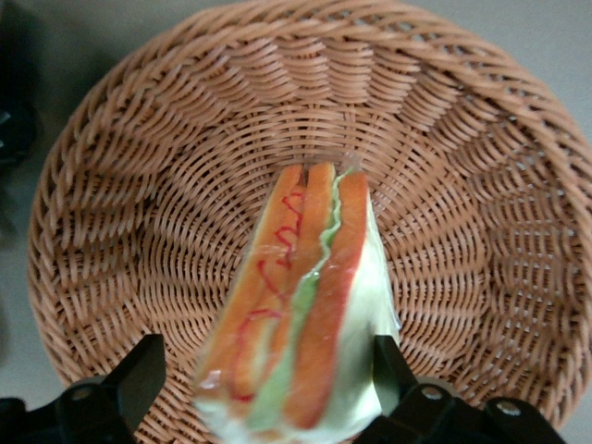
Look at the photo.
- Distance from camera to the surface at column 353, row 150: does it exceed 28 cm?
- Nope
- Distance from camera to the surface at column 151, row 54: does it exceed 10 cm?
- Yep
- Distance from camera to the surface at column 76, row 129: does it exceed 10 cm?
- Yep
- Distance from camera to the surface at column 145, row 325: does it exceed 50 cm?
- Nope
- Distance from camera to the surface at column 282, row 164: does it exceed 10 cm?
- Yep
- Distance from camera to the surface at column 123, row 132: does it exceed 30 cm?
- Nope
